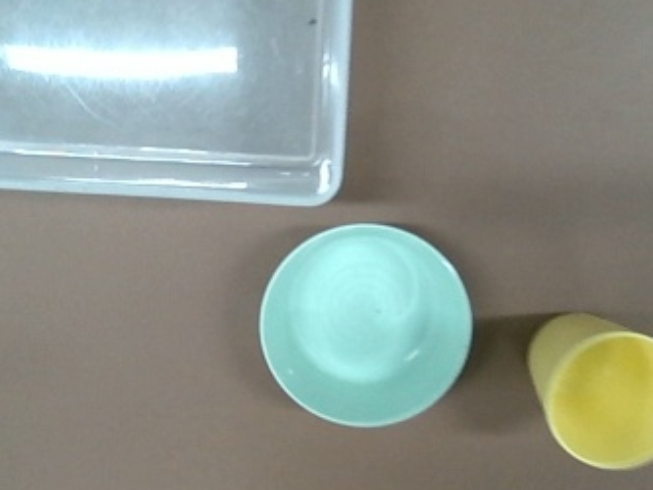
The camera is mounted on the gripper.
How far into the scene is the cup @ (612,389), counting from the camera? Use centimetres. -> 43.4 cm
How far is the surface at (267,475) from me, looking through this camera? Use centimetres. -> 49.1 cm
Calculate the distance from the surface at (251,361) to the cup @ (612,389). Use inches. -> 8.6 in
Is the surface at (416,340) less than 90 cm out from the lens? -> yep
